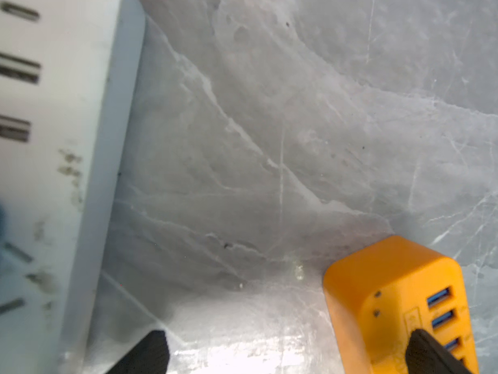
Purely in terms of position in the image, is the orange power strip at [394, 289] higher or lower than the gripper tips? Higher
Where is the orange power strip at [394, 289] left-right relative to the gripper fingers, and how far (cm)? Right 3.9 centimeters
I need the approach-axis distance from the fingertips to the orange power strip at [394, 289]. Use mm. 12 millimeters
